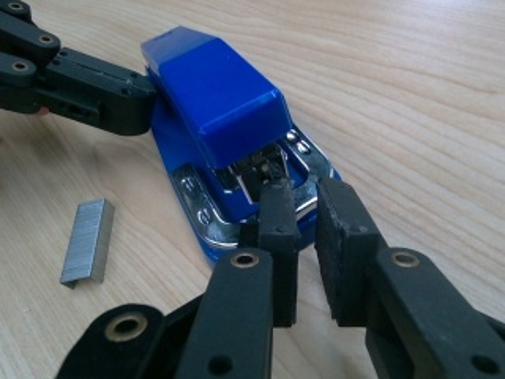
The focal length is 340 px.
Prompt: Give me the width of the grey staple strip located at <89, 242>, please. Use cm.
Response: It's about 1.5 cm across.

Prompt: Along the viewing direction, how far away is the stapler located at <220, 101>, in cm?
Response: 8.6 cm or so.

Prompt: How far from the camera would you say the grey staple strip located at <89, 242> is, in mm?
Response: 134 mm, roughly.

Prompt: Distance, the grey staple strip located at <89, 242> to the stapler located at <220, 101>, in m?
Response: Around 0.088 m, point to point.

